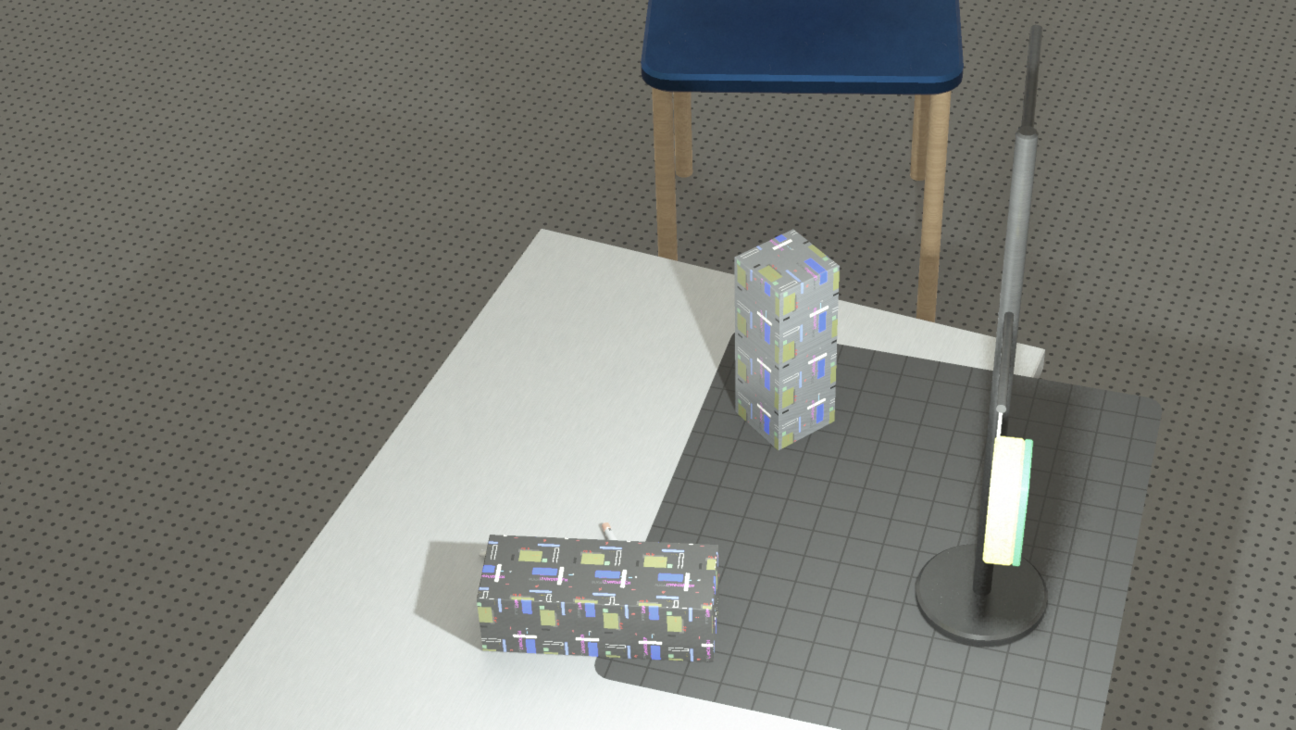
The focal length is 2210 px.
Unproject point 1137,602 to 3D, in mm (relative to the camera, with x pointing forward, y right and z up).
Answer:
(2872, 636, -309)

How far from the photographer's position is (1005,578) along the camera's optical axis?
6.545ft

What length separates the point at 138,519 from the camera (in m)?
3.046

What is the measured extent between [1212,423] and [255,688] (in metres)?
1.648

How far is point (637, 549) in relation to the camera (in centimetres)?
196.0

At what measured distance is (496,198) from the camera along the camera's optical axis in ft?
11.690

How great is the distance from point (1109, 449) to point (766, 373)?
343mm

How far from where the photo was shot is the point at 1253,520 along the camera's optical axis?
117.12 inches

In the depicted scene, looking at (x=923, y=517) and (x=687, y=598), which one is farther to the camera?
(x=923, y=517)

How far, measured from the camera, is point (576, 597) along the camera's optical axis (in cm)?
192.0

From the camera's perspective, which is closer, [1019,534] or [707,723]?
[1019,534]

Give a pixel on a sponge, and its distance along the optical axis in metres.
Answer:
[1007, 500], 1.648 metres

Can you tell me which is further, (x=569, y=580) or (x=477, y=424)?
(x=477, y=424)

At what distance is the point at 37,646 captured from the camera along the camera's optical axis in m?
2.878

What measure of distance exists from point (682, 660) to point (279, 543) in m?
1.178

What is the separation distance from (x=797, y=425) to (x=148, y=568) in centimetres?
118.6

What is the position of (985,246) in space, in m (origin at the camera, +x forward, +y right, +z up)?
(3.430, 0.524, 0.183)

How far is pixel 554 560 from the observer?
195.3 cm
